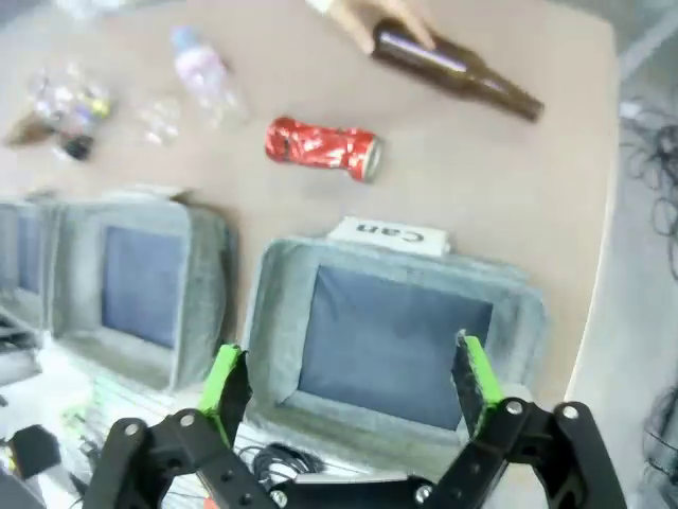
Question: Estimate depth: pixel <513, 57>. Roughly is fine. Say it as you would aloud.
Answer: thirty-six centimetres

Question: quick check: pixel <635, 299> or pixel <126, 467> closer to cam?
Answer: pixel <126, 467>

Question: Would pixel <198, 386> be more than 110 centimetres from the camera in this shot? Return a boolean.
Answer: false

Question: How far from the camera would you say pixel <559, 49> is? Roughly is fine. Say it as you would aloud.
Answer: thirty-five centimetres

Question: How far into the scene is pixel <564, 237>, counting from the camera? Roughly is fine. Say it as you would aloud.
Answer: thirty-seven centimetres

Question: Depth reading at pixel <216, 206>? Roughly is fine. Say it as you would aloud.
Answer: forty-seven centimetres

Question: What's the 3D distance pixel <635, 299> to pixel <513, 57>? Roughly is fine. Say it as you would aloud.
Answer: one hundred thirteen centimetres

